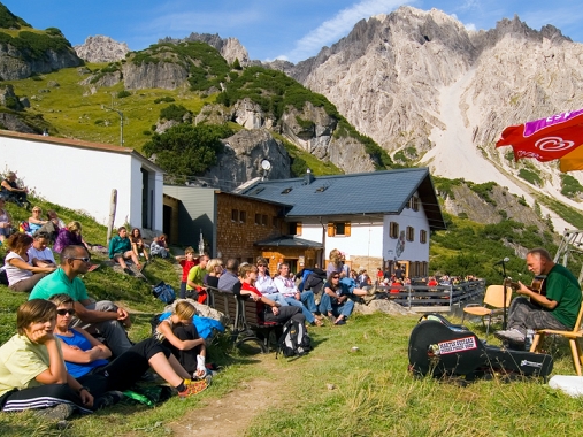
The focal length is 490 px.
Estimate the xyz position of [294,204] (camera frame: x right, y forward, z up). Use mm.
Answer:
(222, 29915, 885)

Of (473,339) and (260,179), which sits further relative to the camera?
(260,179)

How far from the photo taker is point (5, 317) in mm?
6030

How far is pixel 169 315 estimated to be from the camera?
5.79 metres

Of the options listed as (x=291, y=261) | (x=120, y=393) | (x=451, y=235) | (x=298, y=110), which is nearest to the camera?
(x=120, y=393)

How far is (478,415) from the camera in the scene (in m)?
3.77

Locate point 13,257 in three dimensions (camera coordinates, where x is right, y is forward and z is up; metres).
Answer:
(-4.04, 7.20, -0.56)

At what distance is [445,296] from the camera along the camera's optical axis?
17098mm

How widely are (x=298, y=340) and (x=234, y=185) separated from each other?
41.3 meters

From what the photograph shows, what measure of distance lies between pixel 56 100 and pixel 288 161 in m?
47.1

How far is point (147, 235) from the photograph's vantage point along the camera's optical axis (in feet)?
64.2

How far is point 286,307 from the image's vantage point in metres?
7.22

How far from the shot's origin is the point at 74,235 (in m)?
10.2

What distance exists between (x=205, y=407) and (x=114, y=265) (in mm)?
8287

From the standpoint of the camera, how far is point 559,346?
645 cm

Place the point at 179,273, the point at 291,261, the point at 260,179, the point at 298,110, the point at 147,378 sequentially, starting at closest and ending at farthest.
the point at 147,378 < the point at 179,273 < the point at 291,261 < the point at 260,179 < the point at 298,110

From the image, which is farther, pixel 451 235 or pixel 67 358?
pixel 451 235

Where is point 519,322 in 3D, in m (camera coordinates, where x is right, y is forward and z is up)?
(2.63, 5.53, -1.20)

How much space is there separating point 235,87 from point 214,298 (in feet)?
219

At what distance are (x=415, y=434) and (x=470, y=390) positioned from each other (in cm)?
115

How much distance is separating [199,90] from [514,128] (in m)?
78.1

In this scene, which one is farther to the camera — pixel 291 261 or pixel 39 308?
pixel 291 261

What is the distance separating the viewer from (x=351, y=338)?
7867mm
